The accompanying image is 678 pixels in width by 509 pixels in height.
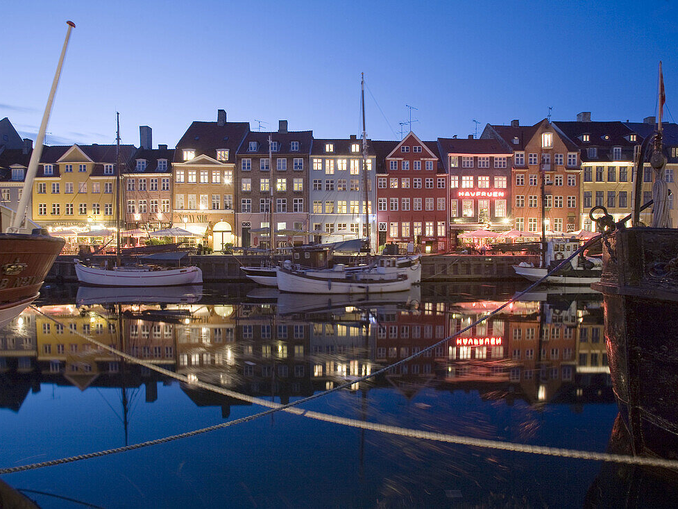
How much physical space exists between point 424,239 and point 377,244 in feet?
15.5

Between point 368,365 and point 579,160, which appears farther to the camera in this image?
point 579,160

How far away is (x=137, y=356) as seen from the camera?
39.0 feet

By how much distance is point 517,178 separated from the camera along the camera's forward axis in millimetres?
48323

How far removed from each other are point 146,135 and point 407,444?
5380 centimetres

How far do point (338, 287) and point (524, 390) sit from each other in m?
18.2

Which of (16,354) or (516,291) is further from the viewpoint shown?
(516,291)

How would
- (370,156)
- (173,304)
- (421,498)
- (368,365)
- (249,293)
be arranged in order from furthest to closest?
(370,156)
(249,293)
(173,304)
(368,365)
(421,498)

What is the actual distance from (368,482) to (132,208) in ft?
156

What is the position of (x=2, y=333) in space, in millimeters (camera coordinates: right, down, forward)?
(-10849, 2550, 14759)

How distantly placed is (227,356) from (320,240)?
116 ft

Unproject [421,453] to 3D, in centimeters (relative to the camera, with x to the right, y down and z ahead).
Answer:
(112, 271, 645)

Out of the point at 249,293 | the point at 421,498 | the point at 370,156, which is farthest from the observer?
the point at 370,156

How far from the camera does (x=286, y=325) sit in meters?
16.6

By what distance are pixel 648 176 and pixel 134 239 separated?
176 ft

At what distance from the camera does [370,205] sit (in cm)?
4764

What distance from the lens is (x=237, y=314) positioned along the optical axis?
19.4m

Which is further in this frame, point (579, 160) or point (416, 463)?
point (579, 160)

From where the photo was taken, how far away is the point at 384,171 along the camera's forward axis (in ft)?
160

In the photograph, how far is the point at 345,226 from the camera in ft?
157

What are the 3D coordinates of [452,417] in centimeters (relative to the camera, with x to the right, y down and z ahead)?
(184, 266, 773)

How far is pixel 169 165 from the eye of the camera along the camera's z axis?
1912 inches

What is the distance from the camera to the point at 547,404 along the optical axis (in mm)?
8495
